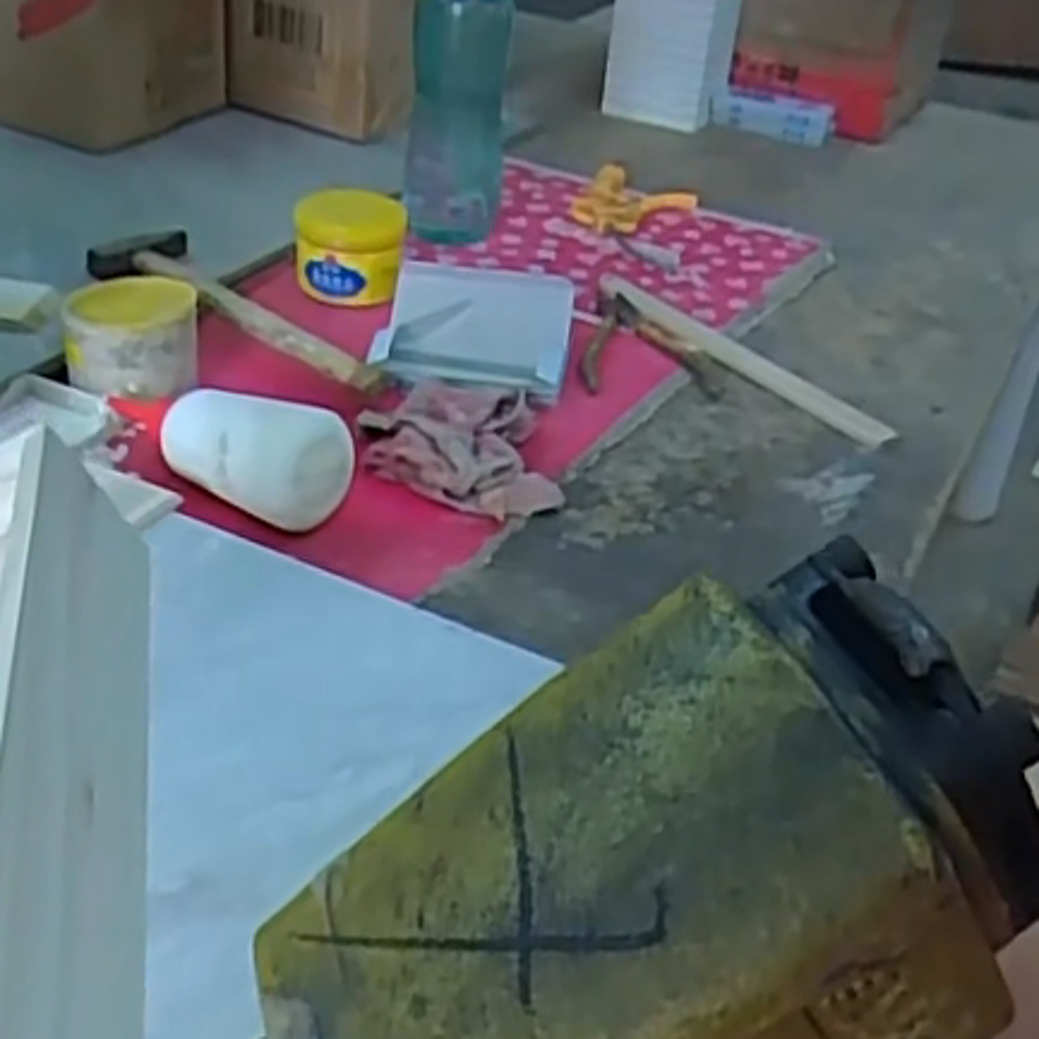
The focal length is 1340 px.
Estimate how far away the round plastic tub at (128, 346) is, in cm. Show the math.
Edges: (61, 338), (197, 338)
True size across the view ≈ 8.1 cm
Apparent size = 197 − 61 = 136 px
Depth = focal length × true size ÷ apparent size = 1340 × 8.1 ÷ 136 = 79.8 cm
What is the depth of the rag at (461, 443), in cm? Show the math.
Edges: (365, 466), (557, 484)
True size across the view ≈ 11.1 cm
Apparent size = √((557 − 365)² + (484 − 466)²) = 193 px
Depth = focal length × true size ÷ apparent size = 1340 × 11.1 ÷ 193 = 77.1 cm
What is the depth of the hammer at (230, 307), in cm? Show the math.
Edges: (89, 249), (383, 377)
True size across the view ≈ 20.9 cm
Apparent size = √((383 − 89)² + (377 − 249)²) = 321 px
Depth = focal length × true size ÷ apparent size = 1340 × 20.9 ÷ 321 = 87.2 cm
